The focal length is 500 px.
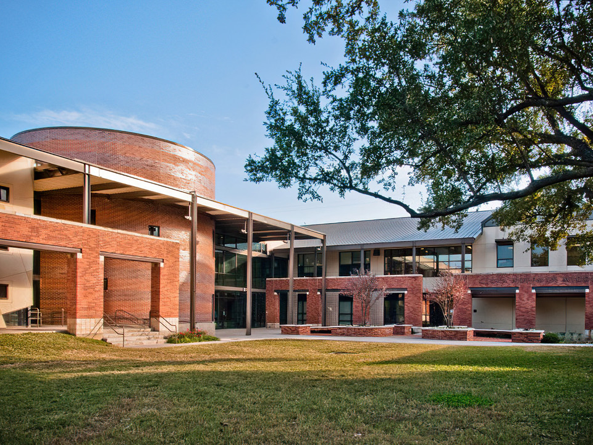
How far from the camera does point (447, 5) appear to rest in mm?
10051

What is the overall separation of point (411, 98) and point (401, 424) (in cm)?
614

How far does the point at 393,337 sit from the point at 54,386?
2370cm

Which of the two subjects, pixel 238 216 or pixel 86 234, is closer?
pixel 86 234

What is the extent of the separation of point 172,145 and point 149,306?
10.1 m

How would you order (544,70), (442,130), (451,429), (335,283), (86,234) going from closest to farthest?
(451,429) < (442,130) < (544,70) < (86,234) < (335,283)

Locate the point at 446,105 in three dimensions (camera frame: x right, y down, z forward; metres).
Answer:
(3.21, -2.49, 10.72)

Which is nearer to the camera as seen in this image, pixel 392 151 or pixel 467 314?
pixel 392 151

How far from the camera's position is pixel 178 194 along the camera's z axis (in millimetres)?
27259

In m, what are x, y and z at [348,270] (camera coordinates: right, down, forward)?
(4.74, 4.40, 46.08)

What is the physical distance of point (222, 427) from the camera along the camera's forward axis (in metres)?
6.85

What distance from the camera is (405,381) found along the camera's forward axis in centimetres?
1101

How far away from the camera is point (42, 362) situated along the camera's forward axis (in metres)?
14.0

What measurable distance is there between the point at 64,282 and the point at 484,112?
73.1ft

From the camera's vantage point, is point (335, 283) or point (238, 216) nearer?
point (238, 216)

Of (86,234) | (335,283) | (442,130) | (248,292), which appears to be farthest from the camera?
(335,283)

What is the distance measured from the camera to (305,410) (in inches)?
313

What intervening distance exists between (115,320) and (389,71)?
22.1 m

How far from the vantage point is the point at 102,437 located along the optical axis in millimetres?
6290

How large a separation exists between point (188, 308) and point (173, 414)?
2397 centimetres

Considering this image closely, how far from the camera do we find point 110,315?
27460 mm

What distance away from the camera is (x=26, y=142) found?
28761 mm

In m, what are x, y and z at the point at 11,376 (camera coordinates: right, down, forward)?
(-6.21, 3.36, 10.95)
